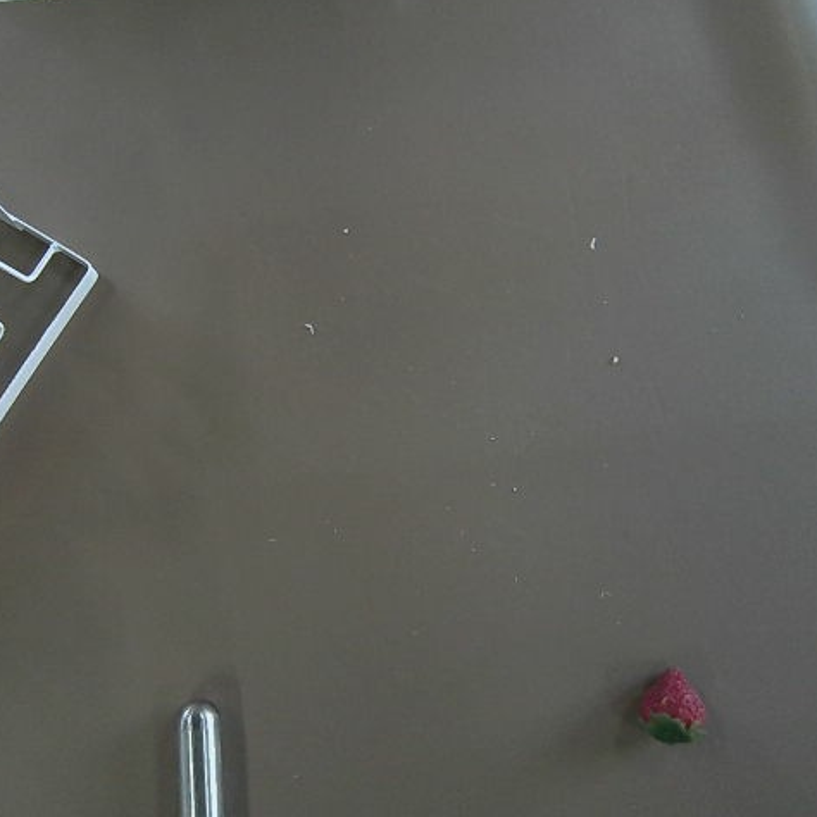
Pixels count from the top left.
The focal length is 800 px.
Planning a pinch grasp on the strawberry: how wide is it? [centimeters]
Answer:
Just about 3.3cm.
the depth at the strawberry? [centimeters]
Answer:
Around 41.1cm.
